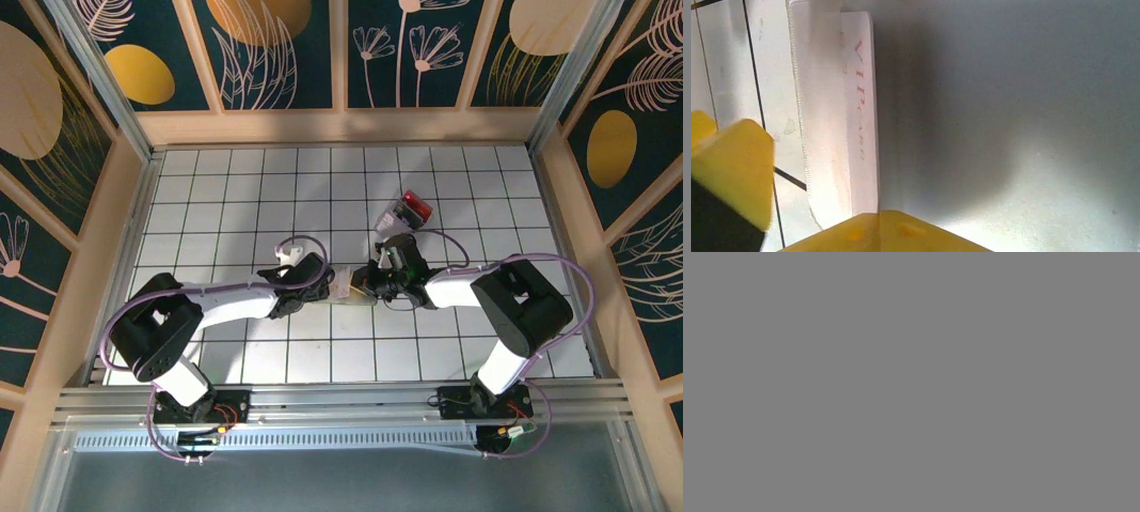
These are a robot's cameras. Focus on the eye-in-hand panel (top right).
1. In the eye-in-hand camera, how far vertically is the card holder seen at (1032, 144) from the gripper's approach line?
Up: 22 mm.
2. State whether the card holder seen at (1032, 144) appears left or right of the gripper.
Right.
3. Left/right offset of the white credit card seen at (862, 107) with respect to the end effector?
Left: 4 mm.
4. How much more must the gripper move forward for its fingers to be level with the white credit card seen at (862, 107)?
Around 30 mm.
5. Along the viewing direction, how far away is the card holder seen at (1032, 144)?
Around 87 mm.
